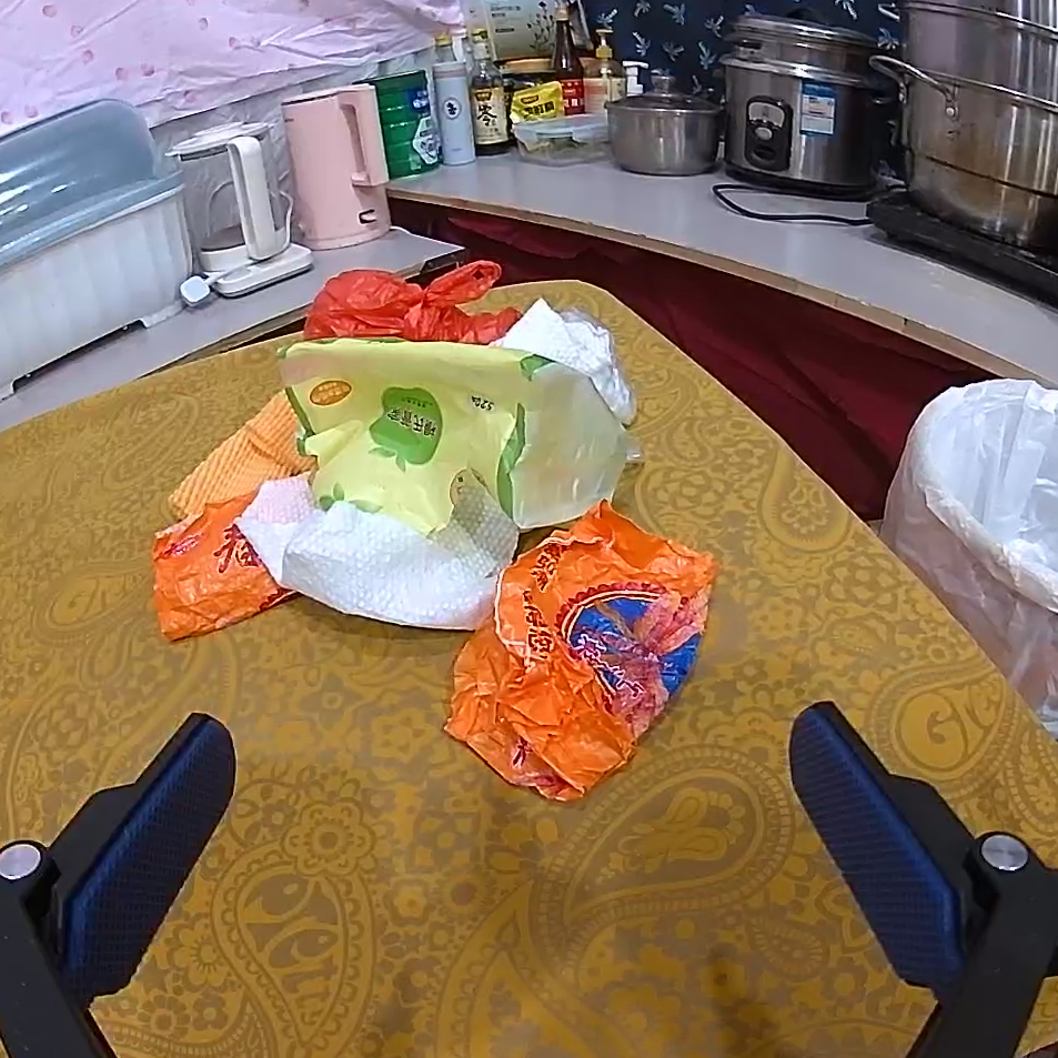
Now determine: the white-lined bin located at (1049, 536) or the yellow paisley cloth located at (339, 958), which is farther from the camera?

The white-lined bin.

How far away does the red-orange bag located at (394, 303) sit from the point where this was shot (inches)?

16.5 in.

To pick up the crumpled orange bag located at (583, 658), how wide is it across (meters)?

0.084 m.

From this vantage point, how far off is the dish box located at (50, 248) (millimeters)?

625 mm.

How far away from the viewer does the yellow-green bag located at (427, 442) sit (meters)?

0.337 m.

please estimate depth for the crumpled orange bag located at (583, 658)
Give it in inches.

10.8 in.

